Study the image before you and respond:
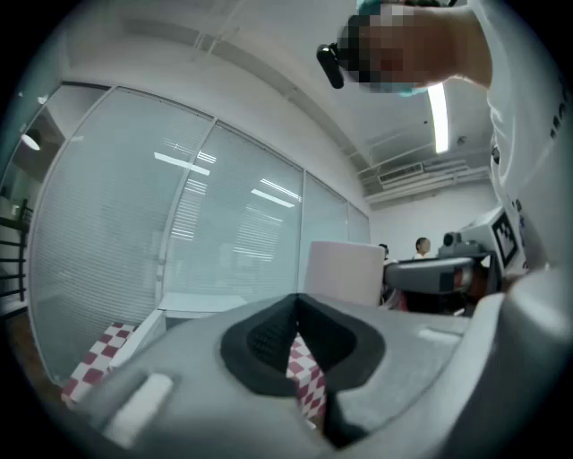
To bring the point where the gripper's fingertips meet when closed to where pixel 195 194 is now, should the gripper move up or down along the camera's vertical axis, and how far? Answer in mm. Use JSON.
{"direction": "up", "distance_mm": 328}

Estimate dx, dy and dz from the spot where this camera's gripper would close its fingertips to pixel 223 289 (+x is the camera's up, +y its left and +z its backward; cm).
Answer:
(-44.3, 53.2, -87.7)

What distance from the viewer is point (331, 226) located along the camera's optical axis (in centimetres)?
200.1

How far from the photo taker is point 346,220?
2315mm

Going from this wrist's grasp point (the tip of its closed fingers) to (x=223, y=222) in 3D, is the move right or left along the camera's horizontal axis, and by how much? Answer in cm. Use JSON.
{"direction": "left", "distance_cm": 54.6}

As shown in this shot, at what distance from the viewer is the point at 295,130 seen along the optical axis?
1810mm

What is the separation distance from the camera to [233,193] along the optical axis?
1147mm

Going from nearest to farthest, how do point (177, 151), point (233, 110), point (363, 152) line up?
point (177, 151) → point (233, 110) → point (363, 152)

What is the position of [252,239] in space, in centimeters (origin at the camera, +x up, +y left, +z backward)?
(-10.5, 32.5, -120.4)

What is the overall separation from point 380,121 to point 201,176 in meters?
2.895

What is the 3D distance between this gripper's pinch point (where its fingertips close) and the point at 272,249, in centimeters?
123.4

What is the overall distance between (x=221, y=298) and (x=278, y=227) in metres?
0.853

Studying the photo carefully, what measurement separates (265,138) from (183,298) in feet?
5.888

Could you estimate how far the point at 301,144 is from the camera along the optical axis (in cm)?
183.2

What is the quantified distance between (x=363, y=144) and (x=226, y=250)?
10.027 feet

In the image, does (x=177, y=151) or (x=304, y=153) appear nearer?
(x=177, y=151)

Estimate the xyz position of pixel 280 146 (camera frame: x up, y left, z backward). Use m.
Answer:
(1.043, 0.090, -1.568)

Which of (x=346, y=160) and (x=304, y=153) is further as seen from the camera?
(x=346, y=160)

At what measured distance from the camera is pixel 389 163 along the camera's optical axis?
2524 millimetres

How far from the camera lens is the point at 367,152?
244.7 centimetres

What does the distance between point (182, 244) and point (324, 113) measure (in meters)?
2.872

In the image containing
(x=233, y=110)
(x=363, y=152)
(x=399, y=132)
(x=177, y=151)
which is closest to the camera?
(x=177, y=151)

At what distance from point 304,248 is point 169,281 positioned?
1.354m

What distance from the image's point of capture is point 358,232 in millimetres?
2606

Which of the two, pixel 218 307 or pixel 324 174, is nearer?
pixel 218 307

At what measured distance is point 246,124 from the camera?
1294 millimetres

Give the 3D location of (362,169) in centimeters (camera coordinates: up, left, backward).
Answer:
(147.9, -188.2, -301.4)
